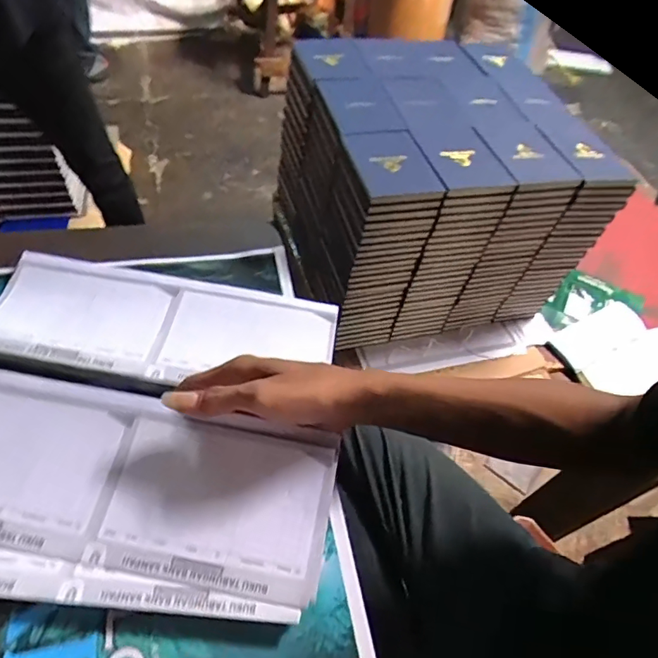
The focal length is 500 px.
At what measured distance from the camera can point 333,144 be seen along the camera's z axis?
106.9cm

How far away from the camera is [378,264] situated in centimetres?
107.0

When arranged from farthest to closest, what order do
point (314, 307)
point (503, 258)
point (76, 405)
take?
point (503, 258) → point (314, 307) → point (76, 405)

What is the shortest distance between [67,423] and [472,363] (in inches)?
42.45

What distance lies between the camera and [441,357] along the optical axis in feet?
4.116

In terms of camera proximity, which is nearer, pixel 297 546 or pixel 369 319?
pixel 297 546

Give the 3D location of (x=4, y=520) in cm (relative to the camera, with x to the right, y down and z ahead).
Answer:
(-22.2, 13.1, 33.8)

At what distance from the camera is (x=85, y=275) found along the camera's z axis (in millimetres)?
472

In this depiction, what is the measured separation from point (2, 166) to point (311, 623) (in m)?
1.478

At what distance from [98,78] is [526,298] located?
2.131 meters

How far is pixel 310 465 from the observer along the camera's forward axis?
0.365m

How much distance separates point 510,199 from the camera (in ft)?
3.262

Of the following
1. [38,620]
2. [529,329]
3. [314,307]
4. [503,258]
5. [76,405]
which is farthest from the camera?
[529,329]

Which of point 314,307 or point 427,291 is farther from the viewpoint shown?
point 427,291

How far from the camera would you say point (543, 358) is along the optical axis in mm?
1328

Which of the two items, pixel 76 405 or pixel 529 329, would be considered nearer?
pixel 76 405

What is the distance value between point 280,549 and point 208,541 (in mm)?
50

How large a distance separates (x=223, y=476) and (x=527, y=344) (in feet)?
3.780

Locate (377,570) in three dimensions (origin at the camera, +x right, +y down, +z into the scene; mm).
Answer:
(47, 233, 478)

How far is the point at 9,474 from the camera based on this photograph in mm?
353

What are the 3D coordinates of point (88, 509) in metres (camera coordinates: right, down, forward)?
(-0.168, 0.125, 0.345)

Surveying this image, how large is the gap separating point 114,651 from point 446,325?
111.6 cm

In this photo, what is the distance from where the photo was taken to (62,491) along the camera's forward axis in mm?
349
